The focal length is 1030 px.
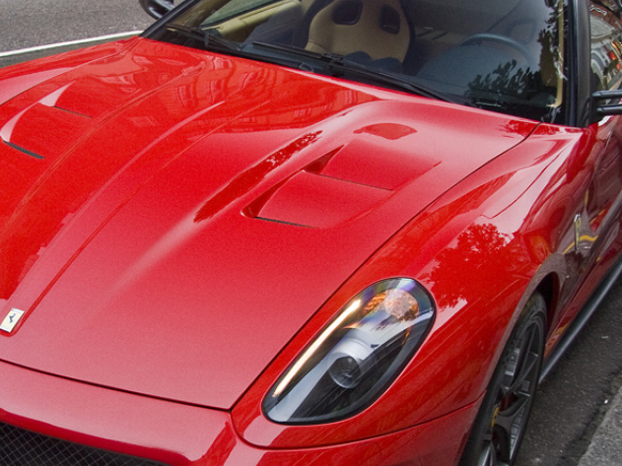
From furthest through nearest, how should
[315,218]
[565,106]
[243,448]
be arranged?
[565,106], [315,218], [243,448]

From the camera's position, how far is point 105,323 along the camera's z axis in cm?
229

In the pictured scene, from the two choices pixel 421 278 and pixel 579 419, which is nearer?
pixel 421 278

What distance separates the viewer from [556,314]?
3160 millimetres

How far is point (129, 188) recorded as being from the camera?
264cm

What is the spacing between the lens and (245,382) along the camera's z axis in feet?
7.20

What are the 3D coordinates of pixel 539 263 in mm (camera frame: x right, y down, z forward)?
(594, 81, 2757)

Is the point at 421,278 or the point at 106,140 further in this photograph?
the point at 106,140

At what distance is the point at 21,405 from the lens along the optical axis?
215 cm

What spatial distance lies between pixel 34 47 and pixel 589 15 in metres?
6.90

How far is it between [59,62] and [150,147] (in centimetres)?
104

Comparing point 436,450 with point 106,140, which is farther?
point 106,140

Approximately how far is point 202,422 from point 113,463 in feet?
0.71

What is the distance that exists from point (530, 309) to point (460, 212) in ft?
1.09

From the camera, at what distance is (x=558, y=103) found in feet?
11.3

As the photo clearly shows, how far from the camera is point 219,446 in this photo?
2.11 metres

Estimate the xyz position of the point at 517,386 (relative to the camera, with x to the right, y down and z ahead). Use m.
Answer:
(0.57, 0.43, 2.92)

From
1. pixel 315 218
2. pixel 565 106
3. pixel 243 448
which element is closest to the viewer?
pixel 243 448

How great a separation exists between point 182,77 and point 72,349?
4.60ft

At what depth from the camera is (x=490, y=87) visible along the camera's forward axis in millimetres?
3484

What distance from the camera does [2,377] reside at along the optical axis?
220 cm

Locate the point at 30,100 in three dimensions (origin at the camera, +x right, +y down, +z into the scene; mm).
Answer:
(-882, -416, 3184)

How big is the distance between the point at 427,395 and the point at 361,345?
187 millimetres
